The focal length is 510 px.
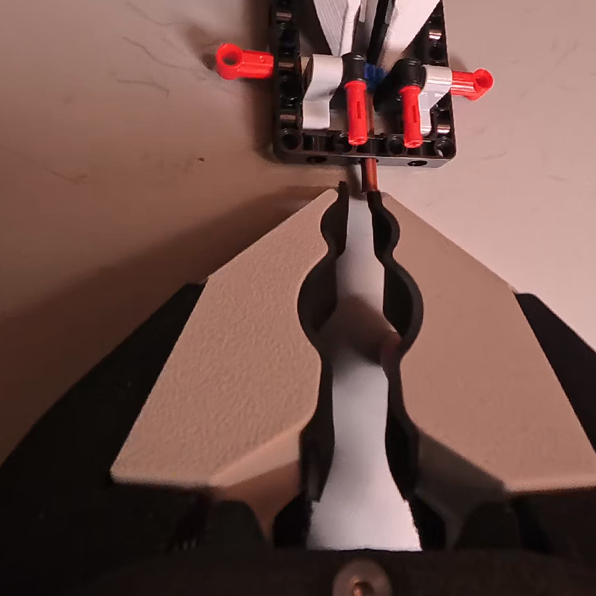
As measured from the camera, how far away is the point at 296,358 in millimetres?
83

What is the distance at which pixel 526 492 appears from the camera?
0.063 m

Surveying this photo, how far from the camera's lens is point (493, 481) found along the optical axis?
6.4 cm

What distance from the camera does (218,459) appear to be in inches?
2.78

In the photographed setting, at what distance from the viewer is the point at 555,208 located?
6.44 inches

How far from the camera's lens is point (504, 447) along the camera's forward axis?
0.220 ft

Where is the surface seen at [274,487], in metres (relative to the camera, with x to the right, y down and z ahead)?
(-0.002, 0.025, 0.074)

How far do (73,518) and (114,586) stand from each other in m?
0.014

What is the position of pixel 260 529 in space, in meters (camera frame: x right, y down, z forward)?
(-0.004, 0.026, 0.063)

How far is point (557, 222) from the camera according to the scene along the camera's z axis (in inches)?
6.43

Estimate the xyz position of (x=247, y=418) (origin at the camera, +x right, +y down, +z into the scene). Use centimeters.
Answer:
(-0.6, 1.6, 7.5)

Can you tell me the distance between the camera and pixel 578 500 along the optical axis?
6.1 cm

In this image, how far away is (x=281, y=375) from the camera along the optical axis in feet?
0.264

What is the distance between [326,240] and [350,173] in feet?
0.175
